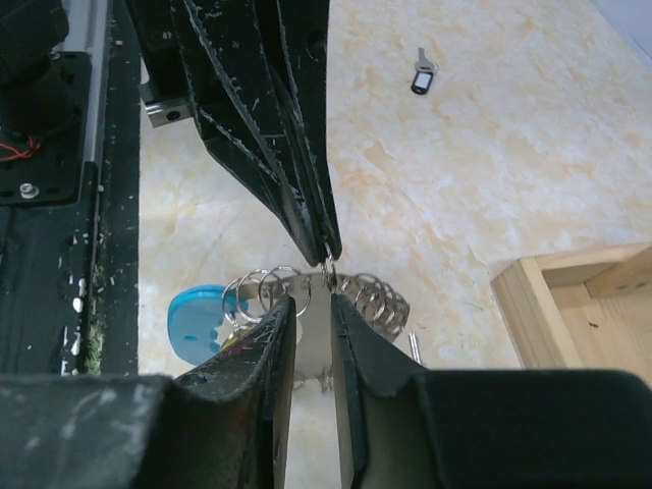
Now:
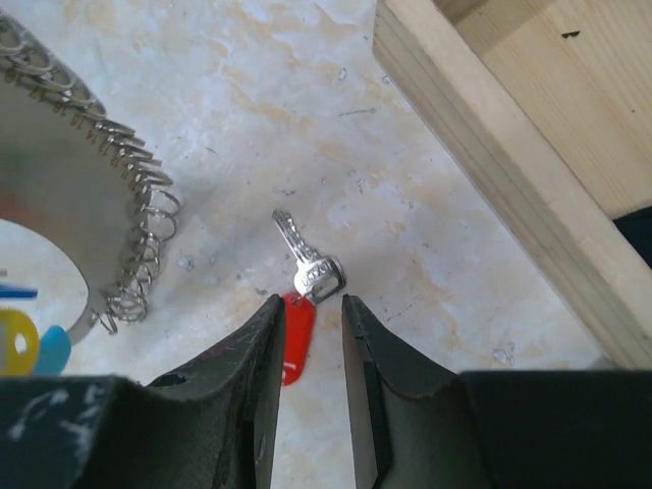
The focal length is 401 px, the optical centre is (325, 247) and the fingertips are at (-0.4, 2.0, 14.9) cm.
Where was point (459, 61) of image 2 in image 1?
[549, 305]
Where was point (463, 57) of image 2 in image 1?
[551, 305]
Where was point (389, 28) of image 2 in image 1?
[516, 275]
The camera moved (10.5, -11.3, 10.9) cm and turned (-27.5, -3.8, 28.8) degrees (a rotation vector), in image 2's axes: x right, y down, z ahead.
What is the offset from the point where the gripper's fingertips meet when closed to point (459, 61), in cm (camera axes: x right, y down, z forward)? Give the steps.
In image 1: (549, 305)
Lens distortion: small
Without the rotation = (549, 305) rotated by (27.5, 3.8, -28.8) degrees = (563, -35)
Disparity in x = 563 − 459 = 104 px
Pixels from centre = 563 − 325 = 238 px
Depth = (focal length × move right − pixels from centre × move ahead) / disparity = (401 × 10.5 − 238 × 10.9) / 104 = (4210.5 − 2594.2) / 104 = 1616.3 / 104 = 15.5 cm
Right of the camera = (x − centre x) × depth / focal length = (459 − 325) × 15.5 / 401 = 5.2 cm
Down from the camera = (y − centre y) × depth / focal length = (61 − 247) × 15.5 / 401 = -7.2 cm
Offset = (right, down, depth) − fingertips = (5.2, -7.2, 15.5) − (-0.4, 2.0, 14.9) = (5.6, -9.2, 0.6) cm
Between the fingers? no
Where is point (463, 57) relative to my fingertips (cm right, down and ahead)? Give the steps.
In image 1: (551, 305)
Lens distortion: small
Without the rotation = (551, 305) rotated by (27.5, 3.8, -28.8) degrees = (565, -36)
Disparity in x = 565 − 463 = 102 px
Pixels from centre = 565 − 325 = 240 px
Depth = (focal length × move right − pixels from centre × move ahead) / disparity = (401 × 10.5 − 240 × 10.9) / 102 = (4210.5 − 2616) / 102 = 1594.5 / 102 = 15.6 cm
Right of the camera = (x − centre x) × depth / focal length = (463 − 325) × 15.6 / 401 = 5.4 cm
Down from the camera = (y − centre y) × depth / focal length = (57 − 247) × 15.6 / 401 = -7.4 cm
Offset = (right, down, depth) − fingertips = (5.4, -7.4, 15.6) − (-0.4, 2.0, 14.9) = (5.8, -9.4, 0.7) cm
Between the fingers? no
